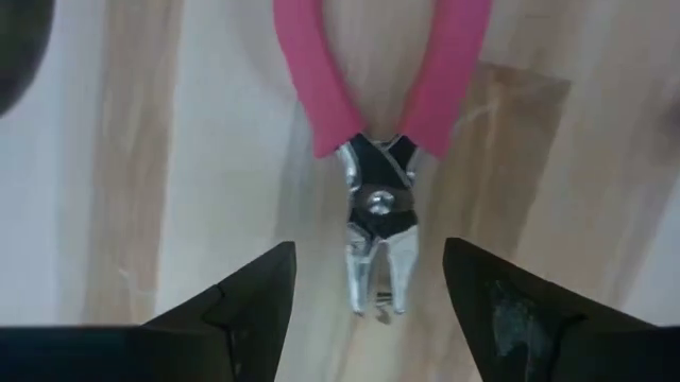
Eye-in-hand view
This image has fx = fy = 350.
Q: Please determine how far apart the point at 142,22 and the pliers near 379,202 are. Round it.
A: Roughly 0.10 m.
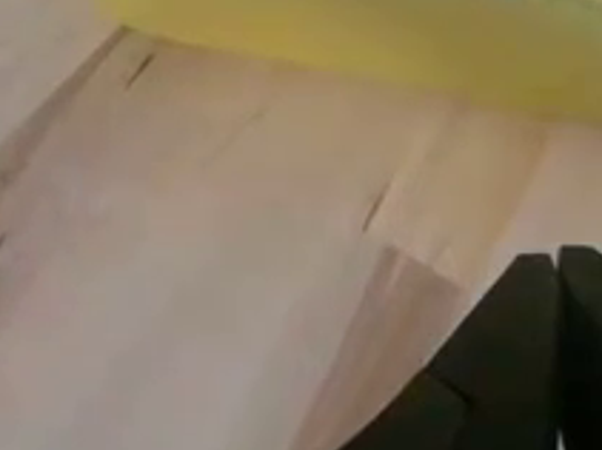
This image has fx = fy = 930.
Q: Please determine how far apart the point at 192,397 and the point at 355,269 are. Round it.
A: Roughly 0.06 m.
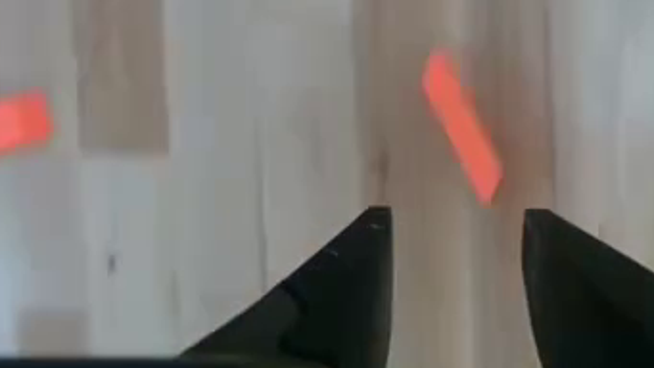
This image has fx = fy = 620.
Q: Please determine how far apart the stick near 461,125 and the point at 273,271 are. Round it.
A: Roughly 0.10 m.
